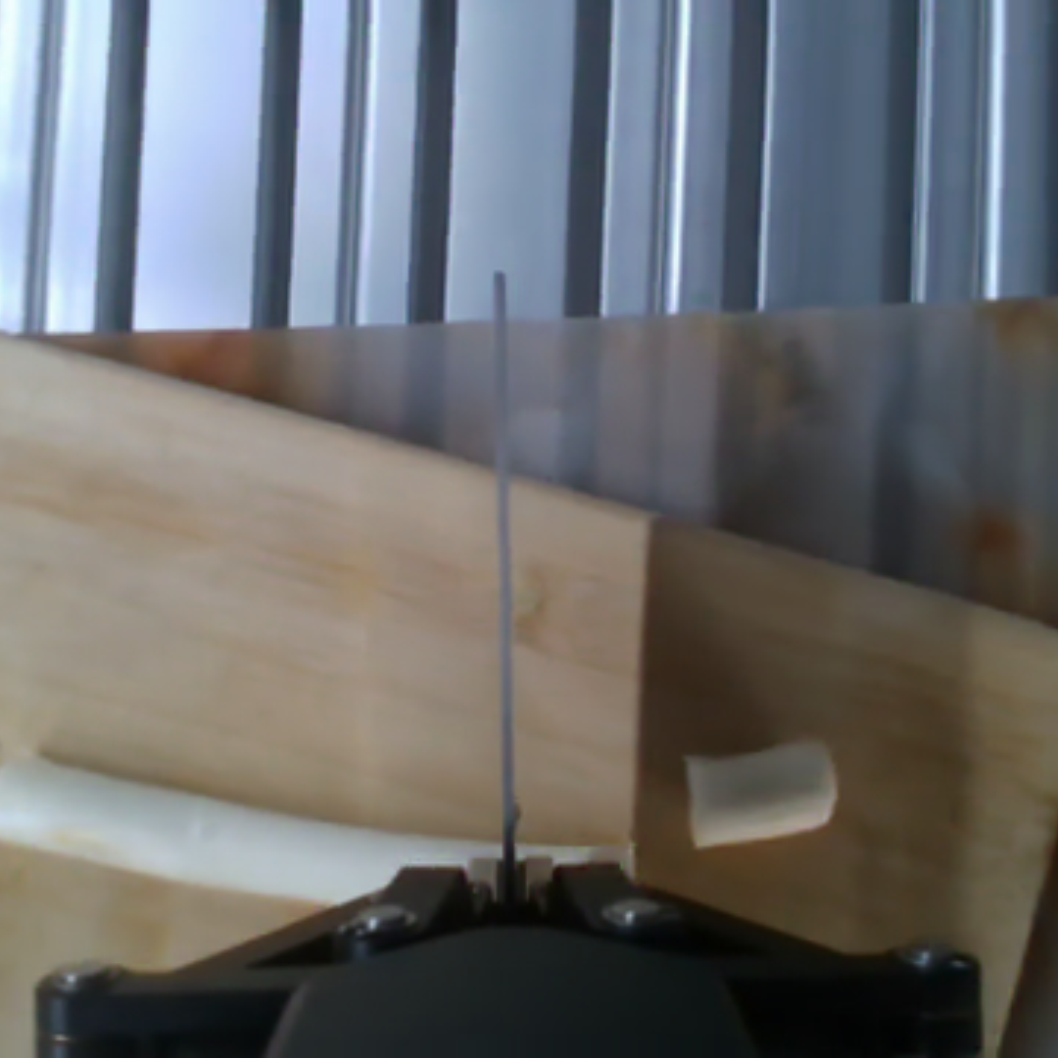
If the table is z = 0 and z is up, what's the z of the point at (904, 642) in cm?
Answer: 1.8
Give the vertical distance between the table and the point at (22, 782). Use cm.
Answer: 2.7
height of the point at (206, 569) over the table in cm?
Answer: 1.7
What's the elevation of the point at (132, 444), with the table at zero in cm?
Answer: 1.7
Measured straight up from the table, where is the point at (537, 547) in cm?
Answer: 1.8
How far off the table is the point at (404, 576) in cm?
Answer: 1.8
